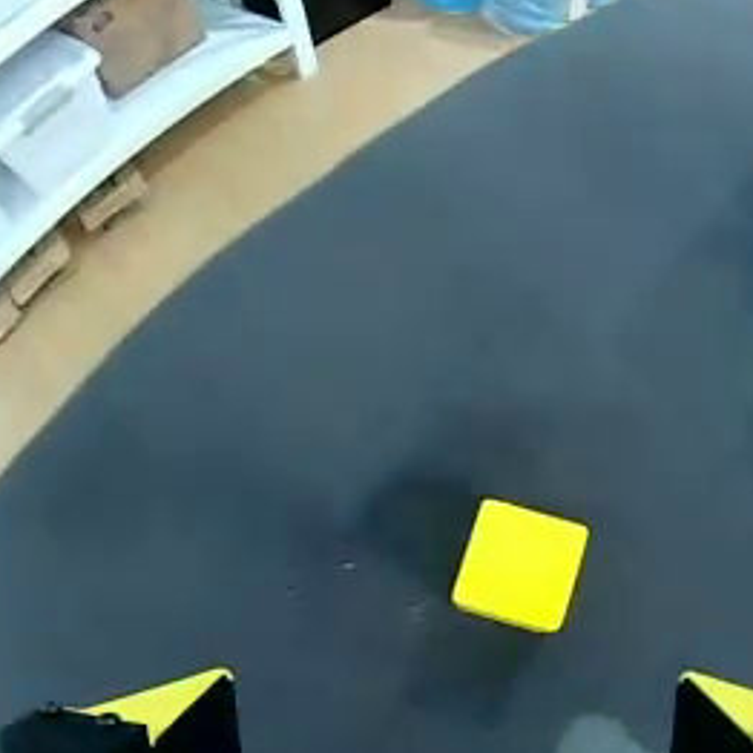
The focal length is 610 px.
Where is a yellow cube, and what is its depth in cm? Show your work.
Position in the image: (524, 556)
Opposite edges: (504, 621), (536, 513)
Size in pixels = √((536 - 504)² + (621 - 513)²) = 113 px
Physical size ≈ 3.0 cm
Distance from the camera = focal length · physical size / size in pixels = 610 · 3.0 / 113 = 16.2 cm
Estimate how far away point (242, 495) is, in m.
0.20
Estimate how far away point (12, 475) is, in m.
0.20
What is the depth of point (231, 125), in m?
1.22
